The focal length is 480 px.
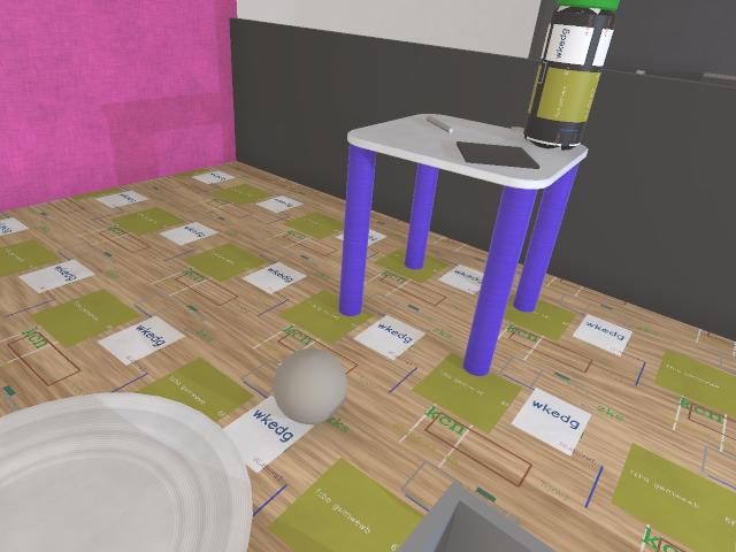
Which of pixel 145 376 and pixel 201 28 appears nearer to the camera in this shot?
pixel 145 376

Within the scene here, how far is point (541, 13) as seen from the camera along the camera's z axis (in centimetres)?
103.8

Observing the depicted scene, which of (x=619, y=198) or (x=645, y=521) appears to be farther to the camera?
(x=619, y=198)

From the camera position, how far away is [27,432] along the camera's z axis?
0.388 metres

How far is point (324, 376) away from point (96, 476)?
189 mm

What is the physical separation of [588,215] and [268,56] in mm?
659

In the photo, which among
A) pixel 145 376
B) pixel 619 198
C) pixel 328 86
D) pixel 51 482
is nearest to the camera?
pixel 51 482

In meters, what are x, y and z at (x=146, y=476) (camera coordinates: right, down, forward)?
(-0.171, 0.155, 0.375)

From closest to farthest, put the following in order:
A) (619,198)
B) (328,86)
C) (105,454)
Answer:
(105,454) < (619,198) < (328,86)

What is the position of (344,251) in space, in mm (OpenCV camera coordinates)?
(-27, -29, 561)

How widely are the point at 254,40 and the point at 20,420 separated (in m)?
0.801

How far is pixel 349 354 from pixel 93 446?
25.1cm

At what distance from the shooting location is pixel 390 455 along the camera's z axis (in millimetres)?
417

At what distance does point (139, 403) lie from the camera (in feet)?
1.375

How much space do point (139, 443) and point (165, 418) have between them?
1.04 inches

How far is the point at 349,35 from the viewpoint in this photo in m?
0.813

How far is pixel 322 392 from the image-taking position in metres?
0.406

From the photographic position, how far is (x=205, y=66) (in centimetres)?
96.2

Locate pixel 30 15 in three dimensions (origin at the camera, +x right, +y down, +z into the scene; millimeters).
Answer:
(-496, -383, 712)

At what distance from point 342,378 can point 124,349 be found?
249 mm

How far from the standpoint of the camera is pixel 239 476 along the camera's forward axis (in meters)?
0.363

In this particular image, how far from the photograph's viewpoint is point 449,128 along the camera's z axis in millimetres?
545

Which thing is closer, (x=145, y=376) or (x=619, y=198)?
(x=145, y=376)
